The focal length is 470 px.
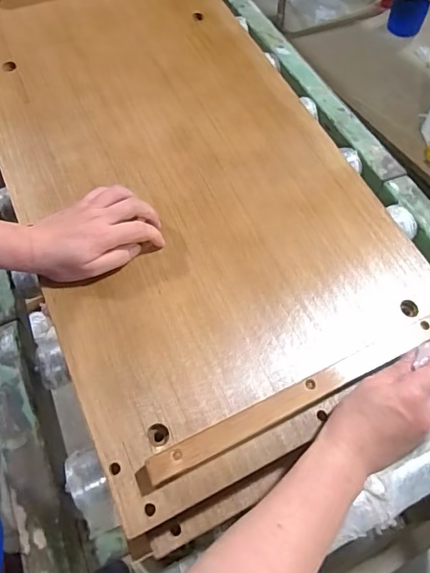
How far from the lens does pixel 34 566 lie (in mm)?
517

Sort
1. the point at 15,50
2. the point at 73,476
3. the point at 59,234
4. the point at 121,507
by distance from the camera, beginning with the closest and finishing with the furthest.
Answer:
the point at 121,507
the point at 59,234
the point at 73,476
the point at 15,50

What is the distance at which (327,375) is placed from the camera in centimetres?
45.7

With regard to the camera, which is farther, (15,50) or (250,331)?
(15,50)

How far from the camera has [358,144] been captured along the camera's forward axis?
2.715 feet

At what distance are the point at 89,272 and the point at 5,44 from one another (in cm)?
40.1

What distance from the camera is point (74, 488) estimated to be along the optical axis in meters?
0.551

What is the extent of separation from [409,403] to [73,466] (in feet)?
1.216

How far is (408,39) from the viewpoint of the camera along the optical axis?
6.428ft

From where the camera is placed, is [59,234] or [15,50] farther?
[15,50]

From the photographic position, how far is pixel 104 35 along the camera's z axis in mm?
660

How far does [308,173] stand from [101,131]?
271 mm

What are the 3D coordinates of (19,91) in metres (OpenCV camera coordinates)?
(-0.266, -0.268, 0.617)

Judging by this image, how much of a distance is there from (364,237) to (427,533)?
729mm

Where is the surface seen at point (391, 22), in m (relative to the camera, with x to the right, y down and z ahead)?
(0.771, -1.161, 1.955)

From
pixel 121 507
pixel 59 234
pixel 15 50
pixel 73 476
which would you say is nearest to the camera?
pixel 121 507

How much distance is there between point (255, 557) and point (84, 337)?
9.72 inches

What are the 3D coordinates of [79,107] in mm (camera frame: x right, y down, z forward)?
(-180, -241, 607)

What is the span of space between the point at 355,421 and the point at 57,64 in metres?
0.588

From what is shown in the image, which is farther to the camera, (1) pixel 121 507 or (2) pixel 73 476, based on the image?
(2) pixel 73 476

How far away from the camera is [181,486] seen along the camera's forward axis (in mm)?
435

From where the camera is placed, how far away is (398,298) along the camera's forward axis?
1.695 ft

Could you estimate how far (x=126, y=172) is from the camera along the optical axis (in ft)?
1.874
